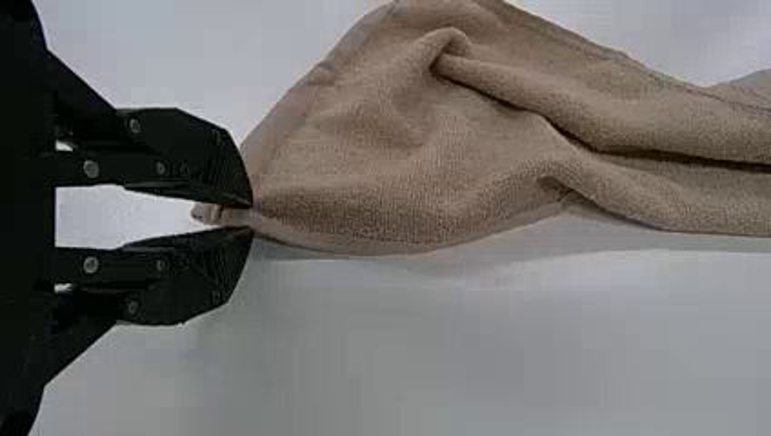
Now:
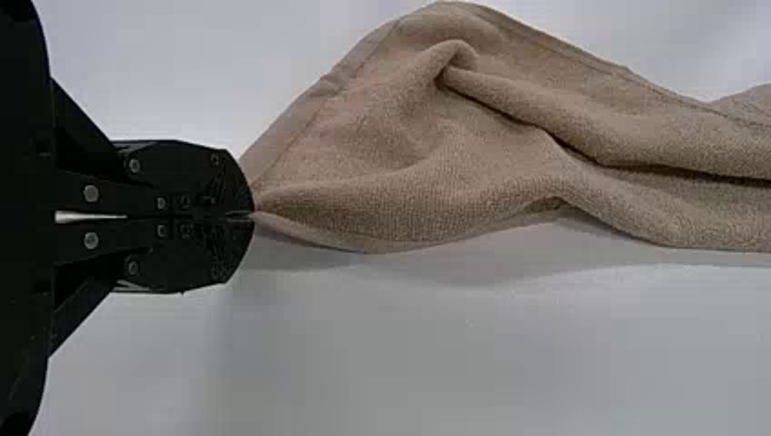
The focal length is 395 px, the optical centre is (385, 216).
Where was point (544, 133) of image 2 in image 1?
[540, 119]
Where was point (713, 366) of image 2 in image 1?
[708, 348]
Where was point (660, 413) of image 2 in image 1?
[655, 395]
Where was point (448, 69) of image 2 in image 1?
[442, 57]
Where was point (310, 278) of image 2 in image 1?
[305, 265]
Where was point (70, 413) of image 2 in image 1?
[67, 399]
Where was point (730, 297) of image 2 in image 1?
[726, 280]
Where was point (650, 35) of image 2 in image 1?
[648, 22]
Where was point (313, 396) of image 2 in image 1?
[308, 381]
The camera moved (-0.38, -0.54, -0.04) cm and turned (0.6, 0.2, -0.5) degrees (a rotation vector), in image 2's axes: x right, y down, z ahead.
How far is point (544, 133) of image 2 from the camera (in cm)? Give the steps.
In image 1: (540, 119)
Lens distortion: small
Corrected for the turn = (540, 119) rotated by (-0.6, -0.2, 0.5) degrees = (539, 125)
Shift in y = 125 − 133 = -8 px, too small to triangulate
Depth ≈ 26.5 cm
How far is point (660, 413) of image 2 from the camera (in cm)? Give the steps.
In image 1: (655, 395)
Lens distortion: small
Corrected for the turn = (655, 395) rotated by (-0.6, -0.2, 0.5) degrees = (653, 402)
Shift in y = 402 − 413 = -11 px
Pixels from centre = 402 − 216 = 186 px
Depth = (focal length × move down − pixels from centre × move ahead) / shift = (395 × (-0.54) − 186 × (-0.04)) / (-11) = (-213.3 − (-7.44)) / (-11) = -205.86 / (-11) = 18.7 cm
